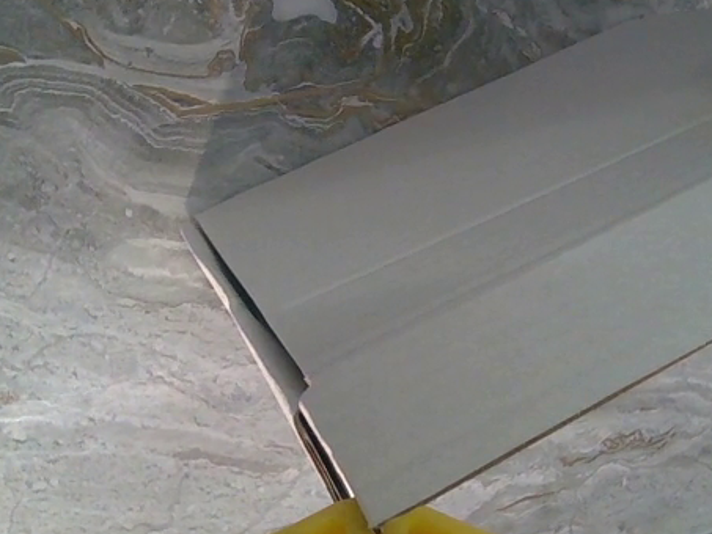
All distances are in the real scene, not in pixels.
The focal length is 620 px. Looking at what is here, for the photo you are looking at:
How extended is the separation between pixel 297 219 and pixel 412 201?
0.034 meters

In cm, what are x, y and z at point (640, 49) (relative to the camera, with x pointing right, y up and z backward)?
(9.6, 7.3, -20.9)

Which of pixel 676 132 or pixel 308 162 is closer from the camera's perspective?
pixel 676 132

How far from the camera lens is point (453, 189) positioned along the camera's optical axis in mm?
152

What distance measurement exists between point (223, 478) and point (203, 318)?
6.8 cm

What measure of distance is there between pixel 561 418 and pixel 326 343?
0.135ft

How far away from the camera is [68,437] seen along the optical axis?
0.214 metres

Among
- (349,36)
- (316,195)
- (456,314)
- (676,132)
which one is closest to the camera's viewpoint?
(456,314)

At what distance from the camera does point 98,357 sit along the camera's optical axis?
210 millimetres

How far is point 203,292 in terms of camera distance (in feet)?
0.714

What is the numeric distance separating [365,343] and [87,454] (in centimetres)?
16.1

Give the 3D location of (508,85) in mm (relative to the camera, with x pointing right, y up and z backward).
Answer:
(54, 64, -222)

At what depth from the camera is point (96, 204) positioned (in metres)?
0.198

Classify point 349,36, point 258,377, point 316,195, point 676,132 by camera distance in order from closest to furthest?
point 676,132 → point 316,195 → point 349,36 → point 258,377

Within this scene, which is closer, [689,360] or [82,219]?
[82,219]

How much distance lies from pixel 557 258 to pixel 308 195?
0.092m

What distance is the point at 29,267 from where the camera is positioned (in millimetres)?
196

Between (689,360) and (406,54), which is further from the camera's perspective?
(689,360)

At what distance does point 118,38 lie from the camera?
0.618 feet

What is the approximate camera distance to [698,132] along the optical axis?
13.6cm

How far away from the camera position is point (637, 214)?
4.46 inches

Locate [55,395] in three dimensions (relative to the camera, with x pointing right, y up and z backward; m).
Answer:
(-0.102, -0.044, -0.208)

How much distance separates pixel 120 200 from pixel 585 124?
0.465 feet
